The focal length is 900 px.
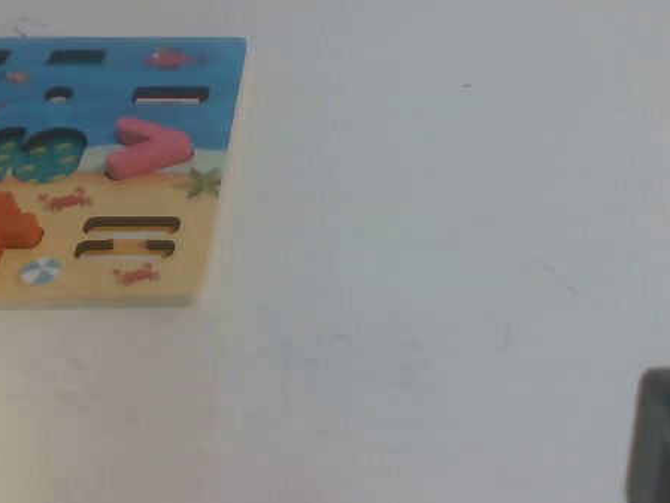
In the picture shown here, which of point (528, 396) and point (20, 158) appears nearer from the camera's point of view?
point (528, 396)

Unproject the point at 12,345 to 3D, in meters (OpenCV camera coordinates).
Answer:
(-0.104, 0.030, 0.294)

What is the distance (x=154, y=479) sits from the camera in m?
0.254

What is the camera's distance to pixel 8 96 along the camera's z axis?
403 millimetres

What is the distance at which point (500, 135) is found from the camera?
0.375m

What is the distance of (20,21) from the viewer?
18.15 inches

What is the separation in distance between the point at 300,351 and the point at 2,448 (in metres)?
0.092

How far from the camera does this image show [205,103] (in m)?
0.394

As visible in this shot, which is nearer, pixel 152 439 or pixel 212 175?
pixel 152 439

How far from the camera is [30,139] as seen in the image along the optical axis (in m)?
0.377

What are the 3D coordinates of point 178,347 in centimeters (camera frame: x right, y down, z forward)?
(-5.0, 3.1, 29.1)

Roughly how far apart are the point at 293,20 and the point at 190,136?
0.113 metres

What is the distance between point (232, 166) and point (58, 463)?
0.146m

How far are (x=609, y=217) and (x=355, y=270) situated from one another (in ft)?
0.322

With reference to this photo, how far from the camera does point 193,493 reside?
0.250 meters

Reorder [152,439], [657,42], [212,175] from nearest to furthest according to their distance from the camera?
[152,439]
[212,175]
[657,42]

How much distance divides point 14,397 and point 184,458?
0.060 metres

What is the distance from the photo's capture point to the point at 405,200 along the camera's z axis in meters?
0.344

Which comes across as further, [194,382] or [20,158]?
[20,158]

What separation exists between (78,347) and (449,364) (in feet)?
0.391

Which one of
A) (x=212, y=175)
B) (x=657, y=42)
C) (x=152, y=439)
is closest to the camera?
(x=152, y=439)

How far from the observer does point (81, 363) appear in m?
0.287

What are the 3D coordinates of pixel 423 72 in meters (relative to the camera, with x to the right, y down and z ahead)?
(0.040, -0.083, 0.415)
